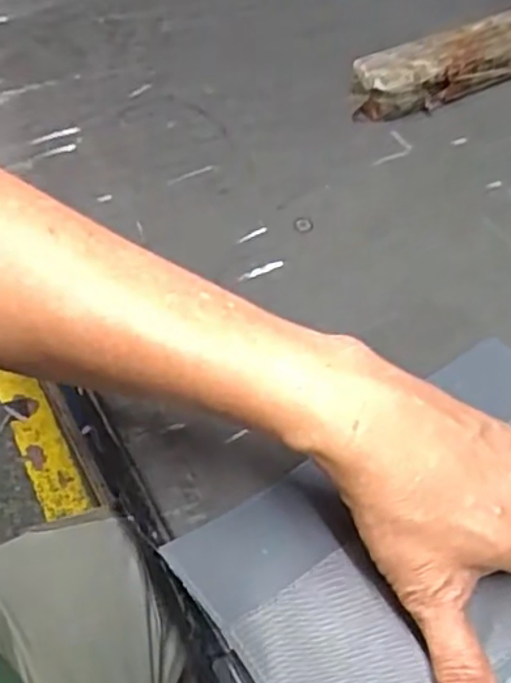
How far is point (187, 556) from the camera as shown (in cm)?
31.7

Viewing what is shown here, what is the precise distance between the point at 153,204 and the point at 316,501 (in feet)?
0.80

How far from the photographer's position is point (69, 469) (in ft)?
4.45

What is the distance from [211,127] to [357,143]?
10.3 cm

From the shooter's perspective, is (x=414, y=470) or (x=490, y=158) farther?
(x=490, y=158)

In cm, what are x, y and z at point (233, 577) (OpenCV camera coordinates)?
(-1.0, 10.2, 31.2)

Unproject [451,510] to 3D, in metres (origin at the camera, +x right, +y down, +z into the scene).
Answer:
(0.072, 0.062, 0.266)

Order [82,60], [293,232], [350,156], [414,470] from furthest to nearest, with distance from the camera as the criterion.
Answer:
[82,60], [350,156], [293,232], [414,470]

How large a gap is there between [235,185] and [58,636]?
1.095 feet

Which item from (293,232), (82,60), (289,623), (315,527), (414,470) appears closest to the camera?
(414,470)

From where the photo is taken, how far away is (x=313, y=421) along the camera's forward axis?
0.26 meters

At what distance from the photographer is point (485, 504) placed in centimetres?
26.9

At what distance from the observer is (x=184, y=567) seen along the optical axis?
31.3cm

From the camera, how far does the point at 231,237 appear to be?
470 millimetres

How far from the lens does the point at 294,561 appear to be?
1.048 ft

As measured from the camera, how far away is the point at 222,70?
59.0cm

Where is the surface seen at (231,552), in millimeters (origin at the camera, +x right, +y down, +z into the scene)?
(-11, 94, 322)

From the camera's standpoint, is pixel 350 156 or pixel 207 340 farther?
pixel 350 156

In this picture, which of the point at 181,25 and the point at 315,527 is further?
the point at 181,25

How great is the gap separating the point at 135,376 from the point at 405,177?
0.30 metres

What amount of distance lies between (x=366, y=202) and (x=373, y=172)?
0.109 ft

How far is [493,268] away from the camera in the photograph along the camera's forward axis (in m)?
0.45

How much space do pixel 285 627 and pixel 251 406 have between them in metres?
0.10
